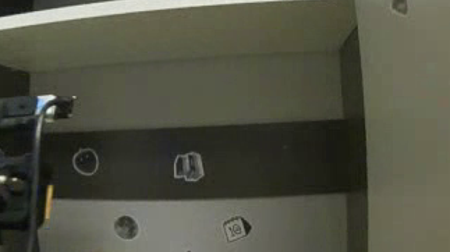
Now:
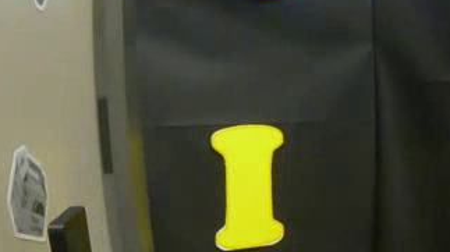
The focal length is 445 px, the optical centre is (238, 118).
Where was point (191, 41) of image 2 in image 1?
hidden
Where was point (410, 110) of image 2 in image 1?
out of view
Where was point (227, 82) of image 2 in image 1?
hidden
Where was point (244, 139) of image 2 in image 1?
hidden
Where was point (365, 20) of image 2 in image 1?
out of view
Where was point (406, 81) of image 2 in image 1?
out of view
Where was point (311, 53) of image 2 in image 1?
out of view
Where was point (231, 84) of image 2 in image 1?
hidden
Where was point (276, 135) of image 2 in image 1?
out of view
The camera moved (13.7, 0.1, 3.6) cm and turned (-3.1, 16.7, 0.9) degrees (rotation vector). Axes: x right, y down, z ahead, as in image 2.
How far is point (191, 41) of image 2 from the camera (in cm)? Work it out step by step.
Same point in image 1: hidden, so can't triangulate
Depth by eye: about 100.2 cm
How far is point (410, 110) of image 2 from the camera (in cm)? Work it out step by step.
Same point in image 1: out of view, so can't triangulate
Depth by eye: about 102.9 cm
